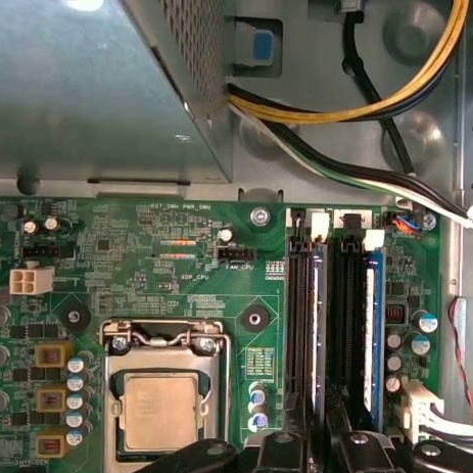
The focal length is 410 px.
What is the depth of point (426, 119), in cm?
18.8
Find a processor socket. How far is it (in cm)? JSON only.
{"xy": [162, 410], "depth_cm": 16.5}
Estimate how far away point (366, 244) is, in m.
0.159
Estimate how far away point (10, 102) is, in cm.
8.0
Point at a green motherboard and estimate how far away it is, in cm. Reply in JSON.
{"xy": [147, 255], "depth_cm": 17.0}
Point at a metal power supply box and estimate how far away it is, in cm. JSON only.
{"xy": [77, 92], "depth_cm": 7.3}
